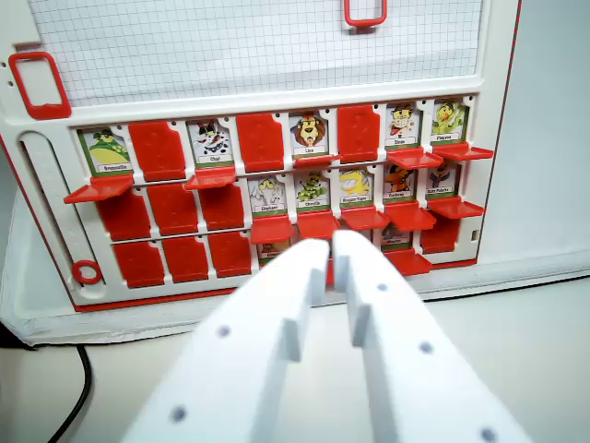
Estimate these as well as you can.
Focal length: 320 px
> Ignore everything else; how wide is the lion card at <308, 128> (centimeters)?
2.5 cm
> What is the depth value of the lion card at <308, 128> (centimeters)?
21.0 cm
